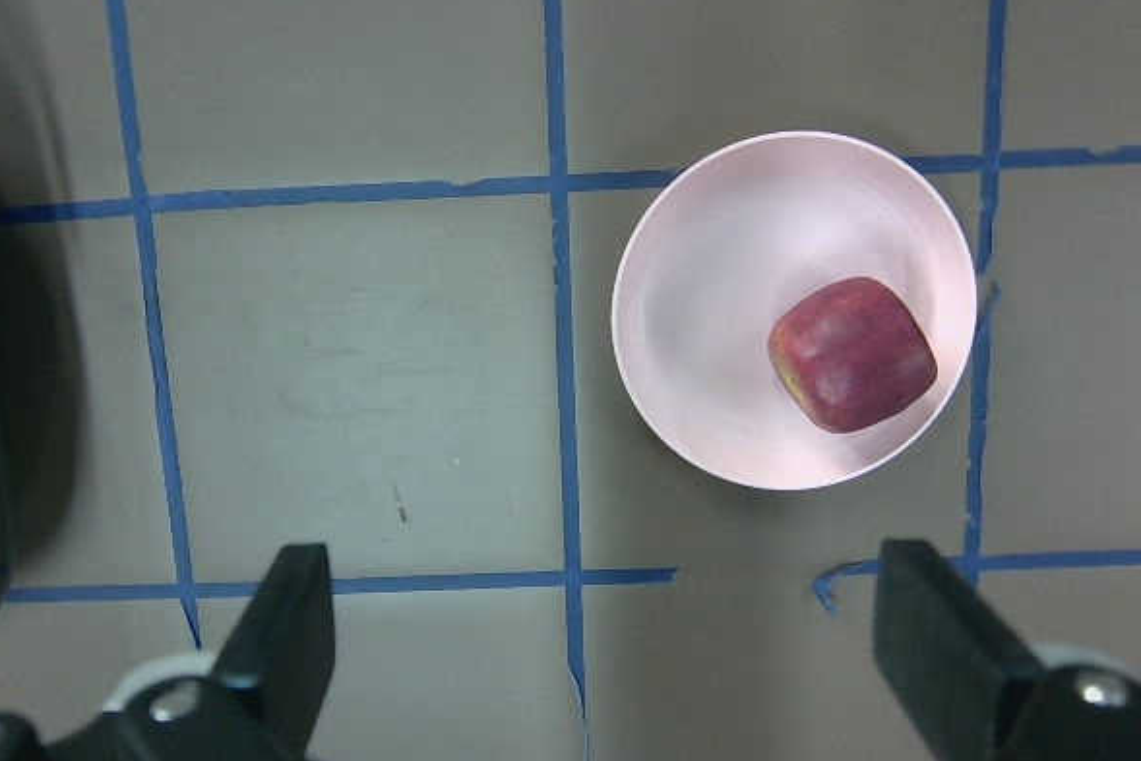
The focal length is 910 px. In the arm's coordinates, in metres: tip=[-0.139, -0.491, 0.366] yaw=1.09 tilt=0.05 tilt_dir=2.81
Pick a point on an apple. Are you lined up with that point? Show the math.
Apple: at (853, 355)
Spot straight below the gripper: (576, 310)
Error right in the image ≈ 0.132 m
Error up in the image ≈ -0.015 m
Image right, in the arm's axes = (cos(yaw), sin(yaw)) = (cos(1.09), sin(1.09)) = (0.462, 0.887)
Image up, in the arm's axes = (-sin(yaw), cos(yaw)) = (-0.887, 0.462)
Move = error right × image right + error up × image up = 0.132 × (0.462, 0.887) + (-0.015) × (-0.887, 0.462) = (0.074, 0.110) m
New position = tip + move = (-0.139, -0.491) + (0.074, 0.110) = (-0.065, -0.381) m
Length of the move = √(0.074² + 0.110²) = 0.133 m
Lined up (within 0.02 m)? 0.133 ≥ 0.02, so no
